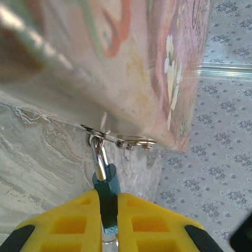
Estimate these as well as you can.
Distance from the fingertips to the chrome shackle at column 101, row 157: 22 mm.
